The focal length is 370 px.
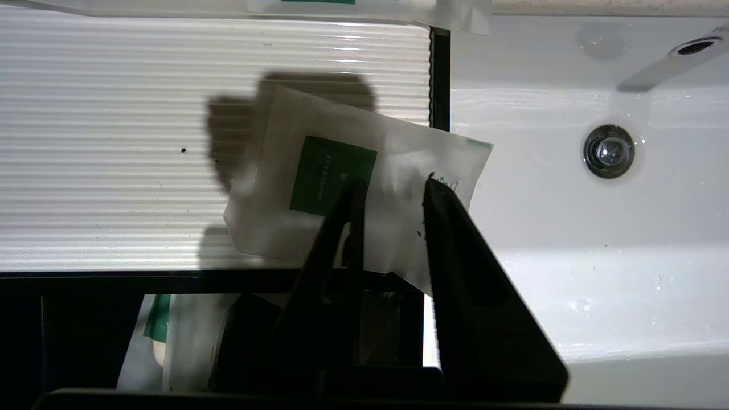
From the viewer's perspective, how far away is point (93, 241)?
15.4 centimetres

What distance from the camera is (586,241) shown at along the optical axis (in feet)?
1.280

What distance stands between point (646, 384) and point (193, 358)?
0.408 metres

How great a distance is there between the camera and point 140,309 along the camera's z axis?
20.9 centimetres

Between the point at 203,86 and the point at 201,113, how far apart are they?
12mm

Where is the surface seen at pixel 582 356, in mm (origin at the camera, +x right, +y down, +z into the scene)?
(221, 149, 370)

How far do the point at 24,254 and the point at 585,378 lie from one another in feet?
1.424

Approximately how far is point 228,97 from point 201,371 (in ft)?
0.473

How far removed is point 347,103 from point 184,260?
97 millimetres

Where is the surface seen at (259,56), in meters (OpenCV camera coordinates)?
(-0.045, -0.066, 0.160)

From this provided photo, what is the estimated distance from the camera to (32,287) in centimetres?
15.3

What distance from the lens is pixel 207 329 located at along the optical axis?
199 millimetres

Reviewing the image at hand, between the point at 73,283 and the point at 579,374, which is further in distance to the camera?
the point at 579,374

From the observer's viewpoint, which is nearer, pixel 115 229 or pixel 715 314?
pixel 115 229

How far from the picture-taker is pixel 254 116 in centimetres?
16.0

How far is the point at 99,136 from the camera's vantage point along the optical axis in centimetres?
15.6

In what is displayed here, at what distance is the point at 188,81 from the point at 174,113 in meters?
0.015

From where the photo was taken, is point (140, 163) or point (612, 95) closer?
point (140, 163)

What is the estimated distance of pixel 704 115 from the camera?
384 millimetres

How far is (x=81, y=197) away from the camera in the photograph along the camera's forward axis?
155 mm

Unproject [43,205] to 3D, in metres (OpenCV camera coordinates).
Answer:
(-0.134, -0.002, 0.153)
